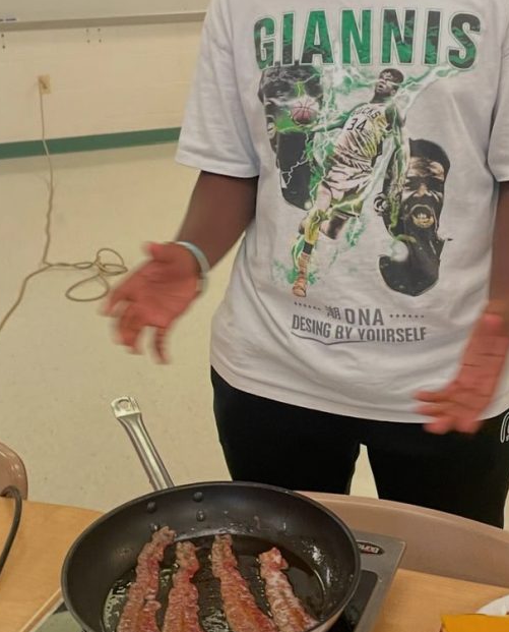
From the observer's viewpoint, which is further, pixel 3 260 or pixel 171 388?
pixel 3 260

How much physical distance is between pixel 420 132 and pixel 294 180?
161mm

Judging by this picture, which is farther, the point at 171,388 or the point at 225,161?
the point at 171,388

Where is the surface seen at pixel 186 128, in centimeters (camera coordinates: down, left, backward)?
(-24, 9, -126)

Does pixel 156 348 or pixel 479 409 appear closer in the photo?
pixel 479 409

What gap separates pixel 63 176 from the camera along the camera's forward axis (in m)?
5.37

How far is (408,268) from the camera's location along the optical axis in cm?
112

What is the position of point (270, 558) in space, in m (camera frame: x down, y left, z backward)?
(0.23, -0.02, -0.94)

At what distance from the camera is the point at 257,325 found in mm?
1207

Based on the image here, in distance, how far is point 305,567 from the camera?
0.93 m

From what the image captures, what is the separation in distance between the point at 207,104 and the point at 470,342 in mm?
486

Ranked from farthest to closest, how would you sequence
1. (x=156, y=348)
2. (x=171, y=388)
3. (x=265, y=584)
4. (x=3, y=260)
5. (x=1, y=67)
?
(x=1, y=67) > (x=3, y=260) > (x=171, y=388) > (x=156, y=348) > (x=265, y=584)

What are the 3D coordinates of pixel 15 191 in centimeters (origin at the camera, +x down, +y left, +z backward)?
(-65, 125, -508)

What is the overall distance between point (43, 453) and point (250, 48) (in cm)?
176

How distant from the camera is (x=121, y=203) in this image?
482cm

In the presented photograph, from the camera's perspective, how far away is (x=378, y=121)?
3.61ft

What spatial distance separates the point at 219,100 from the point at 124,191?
3875mm

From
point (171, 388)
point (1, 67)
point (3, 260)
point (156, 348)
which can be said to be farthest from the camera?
point (1, 67)

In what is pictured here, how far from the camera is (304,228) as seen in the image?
1143 millimetres

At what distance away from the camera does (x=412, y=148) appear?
110cm

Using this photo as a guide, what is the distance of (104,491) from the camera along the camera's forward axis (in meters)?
2.46

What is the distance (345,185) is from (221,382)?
1.05 ft

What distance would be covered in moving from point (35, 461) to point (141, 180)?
9.27ft
